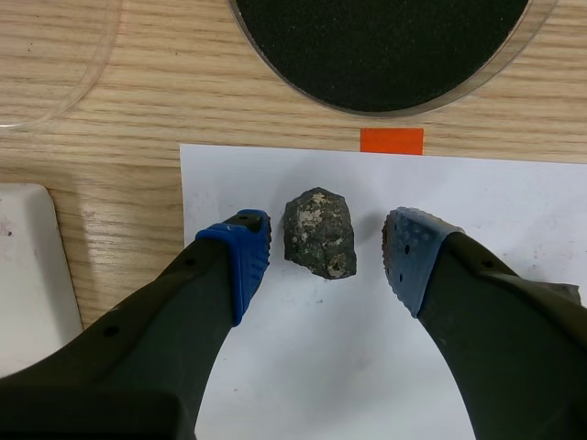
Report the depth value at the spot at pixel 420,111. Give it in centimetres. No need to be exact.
I'd estimate 11 centimetres.
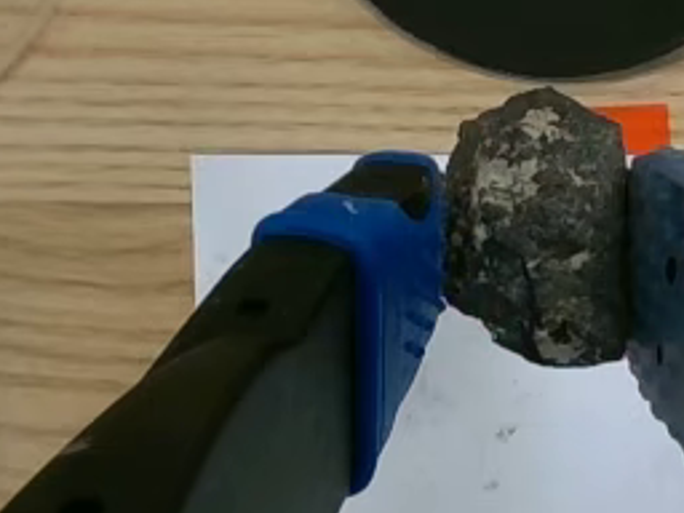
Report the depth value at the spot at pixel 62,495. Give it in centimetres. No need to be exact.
I'd estimate 8 centimetres.
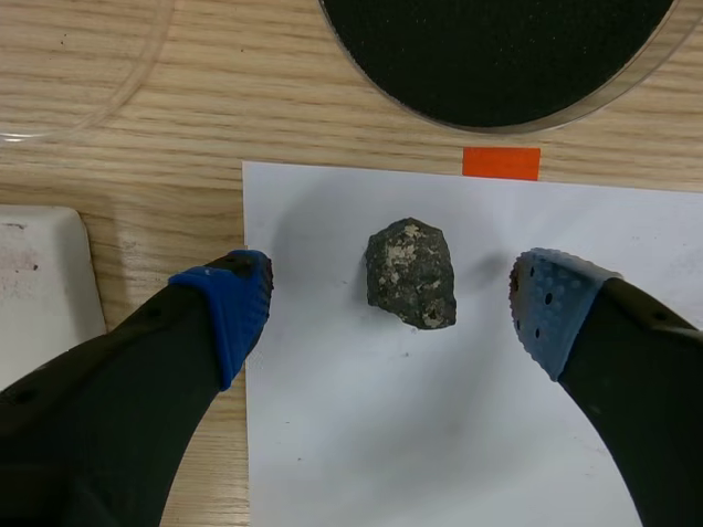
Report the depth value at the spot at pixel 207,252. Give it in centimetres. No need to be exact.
I'd estimate 12 centimetres.
